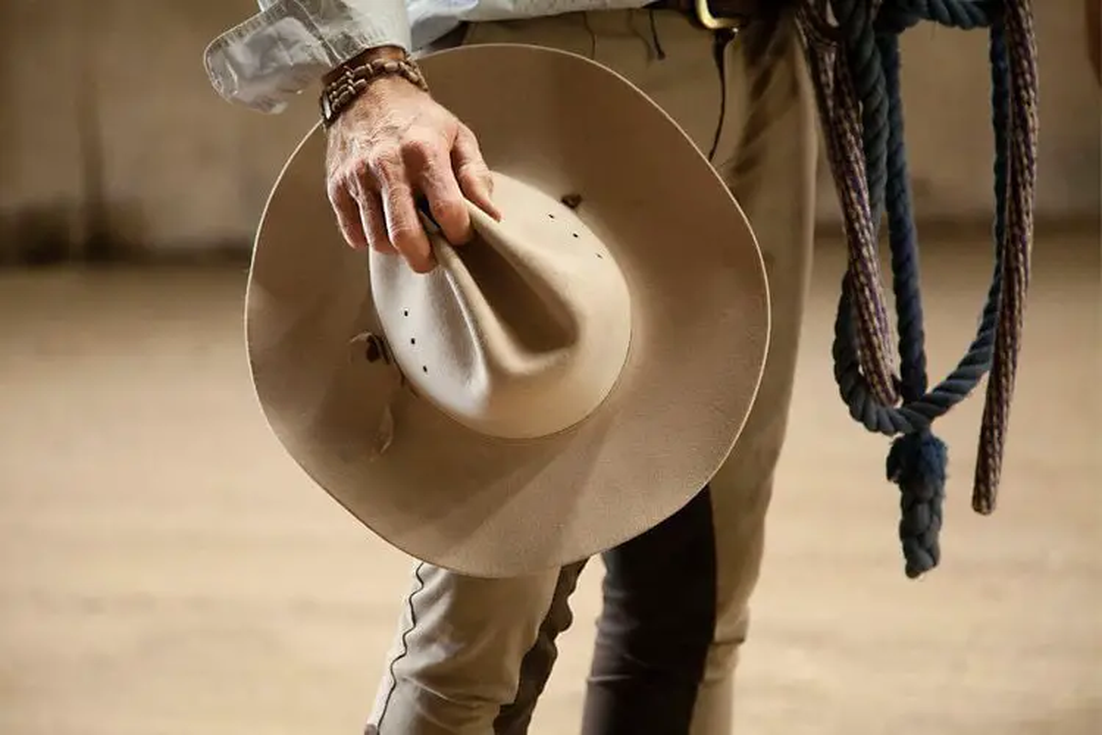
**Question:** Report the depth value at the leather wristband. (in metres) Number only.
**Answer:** 1.23

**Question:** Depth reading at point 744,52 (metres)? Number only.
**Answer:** 1.40

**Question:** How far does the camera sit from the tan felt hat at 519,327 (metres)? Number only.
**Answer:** 1.25

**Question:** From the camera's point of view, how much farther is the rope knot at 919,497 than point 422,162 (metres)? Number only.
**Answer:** 0.42

